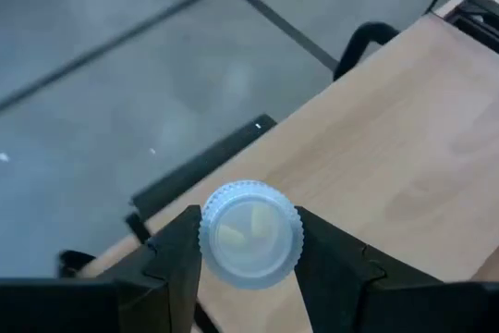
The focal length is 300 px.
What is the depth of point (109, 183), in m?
1.328
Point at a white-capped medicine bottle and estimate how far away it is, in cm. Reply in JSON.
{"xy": [250, 232], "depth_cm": 8.9}
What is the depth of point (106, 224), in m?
1.257
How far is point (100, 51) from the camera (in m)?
1.625
